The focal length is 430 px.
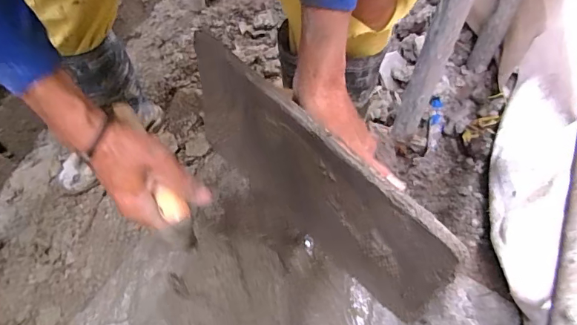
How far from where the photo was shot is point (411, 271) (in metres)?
0.342

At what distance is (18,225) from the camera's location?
1.013 m

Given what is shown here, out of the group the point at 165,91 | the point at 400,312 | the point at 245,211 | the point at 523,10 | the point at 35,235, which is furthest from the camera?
the point at 165,91

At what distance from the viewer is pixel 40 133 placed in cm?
111.6

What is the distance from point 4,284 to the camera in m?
0.924

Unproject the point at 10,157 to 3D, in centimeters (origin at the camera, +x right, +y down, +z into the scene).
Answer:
(-67.4, -1.2, 105.1)

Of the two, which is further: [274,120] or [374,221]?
[274,120]

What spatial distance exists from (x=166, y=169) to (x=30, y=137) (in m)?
0.849

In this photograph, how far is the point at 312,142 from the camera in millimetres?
362

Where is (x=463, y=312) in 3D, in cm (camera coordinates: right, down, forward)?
(27.6, 23.7, 67.1)

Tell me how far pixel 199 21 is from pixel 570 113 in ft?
3.325

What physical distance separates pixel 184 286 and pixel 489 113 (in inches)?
29.97

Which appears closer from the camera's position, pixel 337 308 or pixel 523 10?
pixel 337 308

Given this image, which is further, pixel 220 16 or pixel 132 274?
pixel 220 16

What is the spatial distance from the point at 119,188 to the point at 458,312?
0.544 meters

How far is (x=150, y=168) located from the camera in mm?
423

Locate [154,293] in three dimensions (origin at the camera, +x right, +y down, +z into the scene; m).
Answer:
(-0.222, 0.217, 0.713)

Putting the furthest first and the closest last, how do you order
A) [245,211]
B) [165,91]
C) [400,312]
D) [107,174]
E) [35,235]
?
[165,91], [35,235], [245,211], [107,174], [400,312]

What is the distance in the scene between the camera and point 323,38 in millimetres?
385

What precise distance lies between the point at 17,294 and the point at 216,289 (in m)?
0.724

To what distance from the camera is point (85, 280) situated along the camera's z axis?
89.6 centimetres

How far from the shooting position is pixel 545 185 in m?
0.646

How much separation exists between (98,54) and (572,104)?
882mm
